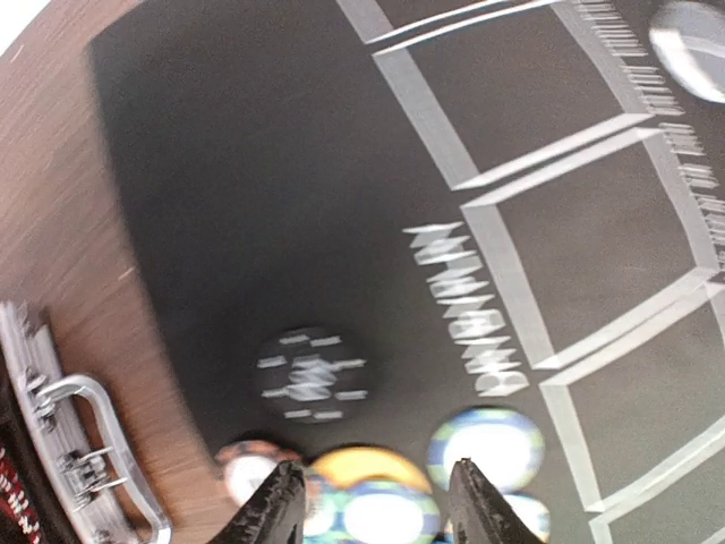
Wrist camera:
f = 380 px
depth of the spot at pixel [644, 524]: 128 millimeters
the spot at pixel [173, 127] observed depth: 151 millimeters
distance from camera to the spot at pixel [532, 189]: 138 millimeters
range the spot at pixel [215, 438] to the spot at pixel [454, 355]: 110 millimeters
lens-to-spot at pixel [454, 355] distance: 141 millimeters
the spot at pixel [640, 489] depth value: 130 millimeters
the spot at pixel [485, 217] distance to camera: 139 millimeters
